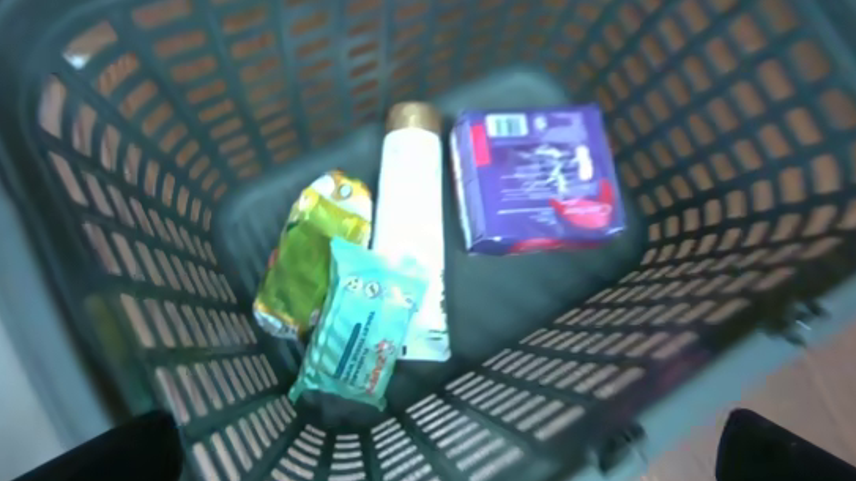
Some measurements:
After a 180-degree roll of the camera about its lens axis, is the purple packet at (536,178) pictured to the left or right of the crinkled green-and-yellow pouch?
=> left
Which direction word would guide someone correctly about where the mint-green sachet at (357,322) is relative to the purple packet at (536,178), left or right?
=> left
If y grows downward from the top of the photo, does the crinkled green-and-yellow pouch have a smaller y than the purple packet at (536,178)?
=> no
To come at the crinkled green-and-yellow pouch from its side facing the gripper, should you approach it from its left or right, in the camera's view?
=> right
